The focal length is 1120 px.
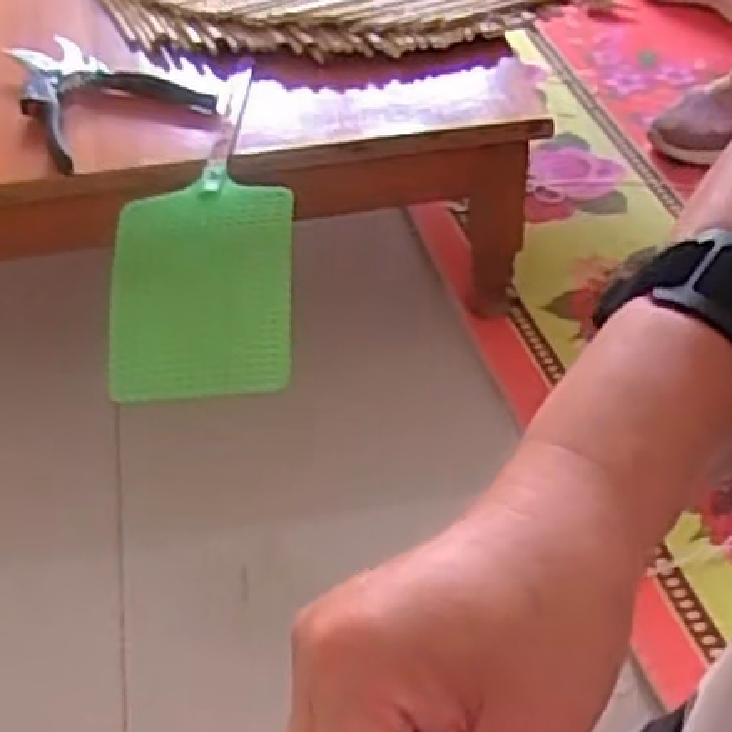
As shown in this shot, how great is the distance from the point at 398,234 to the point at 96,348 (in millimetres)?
308

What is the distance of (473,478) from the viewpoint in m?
1.177

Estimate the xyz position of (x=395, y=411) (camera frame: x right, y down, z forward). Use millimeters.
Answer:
(30, 47, 1147)

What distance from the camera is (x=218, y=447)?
43.55 inches

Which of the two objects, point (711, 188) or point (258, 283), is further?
point (258, 283)

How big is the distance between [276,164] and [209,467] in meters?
0.358

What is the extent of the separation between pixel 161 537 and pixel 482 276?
0.390 metres

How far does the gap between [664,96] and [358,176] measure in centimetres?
55.7

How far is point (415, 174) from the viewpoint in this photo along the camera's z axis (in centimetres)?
92.3

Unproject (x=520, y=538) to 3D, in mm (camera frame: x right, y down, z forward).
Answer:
(38, 43, 280)

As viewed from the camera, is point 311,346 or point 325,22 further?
point 311,346

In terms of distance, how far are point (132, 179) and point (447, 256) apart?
351 millimetres

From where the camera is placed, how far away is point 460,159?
36.27 inches

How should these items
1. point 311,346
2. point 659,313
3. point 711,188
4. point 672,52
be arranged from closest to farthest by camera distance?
point 659,313
point 711,188
point 311,346
point 672,52

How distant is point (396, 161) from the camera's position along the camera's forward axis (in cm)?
90.1

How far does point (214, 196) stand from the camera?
0.813 m

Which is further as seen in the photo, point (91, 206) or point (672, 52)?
point (672, 52)

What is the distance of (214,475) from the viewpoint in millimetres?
1108

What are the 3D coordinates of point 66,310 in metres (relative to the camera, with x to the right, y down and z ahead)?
(-0.281, -0.053, 1.052)

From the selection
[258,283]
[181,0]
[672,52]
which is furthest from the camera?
[672,52]

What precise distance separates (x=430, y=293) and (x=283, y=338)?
0.359 meters

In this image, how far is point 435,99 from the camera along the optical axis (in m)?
0.880

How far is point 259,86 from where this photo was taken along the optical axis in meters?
0.911
